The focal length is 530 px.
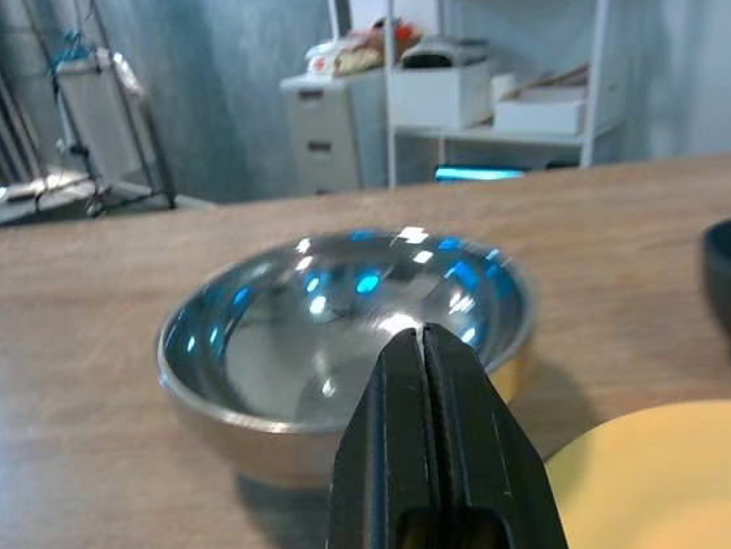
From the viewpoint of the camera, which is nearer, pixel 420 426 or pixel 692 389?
pixel 420 426

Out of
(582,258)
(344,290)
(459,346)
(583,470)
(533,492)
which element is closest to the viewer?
(533,492)

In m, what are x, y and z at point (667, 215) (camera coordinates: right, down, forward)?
(0.249, -0.049, 0.429)

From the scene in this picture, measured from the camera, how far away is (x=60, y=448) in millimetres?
259

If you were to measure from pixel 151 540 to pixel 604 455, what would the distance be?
7.09 inches

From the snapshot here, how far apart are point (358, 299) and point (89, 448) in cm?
15.2

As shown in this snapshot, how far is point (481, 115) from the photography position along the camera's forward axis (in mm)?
1135

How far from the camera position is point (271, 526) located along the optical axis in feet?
0.674

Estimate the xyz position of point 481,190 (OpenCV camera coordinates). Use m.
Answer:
(0.121, -0.088, 0.545)

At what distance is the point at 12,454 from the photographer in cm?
25.8

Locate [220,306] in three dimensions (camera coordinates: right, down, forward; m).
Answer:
(-0.069, 0.015, 0.247)

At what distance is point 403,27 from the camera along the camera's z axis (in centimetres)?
122.8

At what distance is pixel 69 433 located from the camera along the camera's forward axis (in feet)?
0.882

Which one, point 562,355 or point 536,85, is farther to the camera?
point 536,85

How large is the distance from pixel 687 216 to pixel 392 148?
0.866 meters

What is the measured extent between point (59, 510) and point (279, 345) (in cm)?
11.6

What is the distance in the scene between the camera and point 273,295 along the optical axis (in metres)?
0.262

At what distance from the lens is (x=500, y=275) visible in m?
0.230

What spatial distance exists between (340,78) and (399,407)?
1208 mm

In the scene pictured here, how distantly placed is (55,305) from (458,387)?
423 mm

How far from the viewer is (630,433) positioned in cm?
20.7

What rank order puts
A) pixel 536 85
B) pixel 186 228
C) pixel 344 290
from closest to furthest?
pixel 344 290
pixel 186 228
pixel 536 85

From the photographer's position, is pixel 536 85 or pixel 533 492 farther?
pixel 536 85
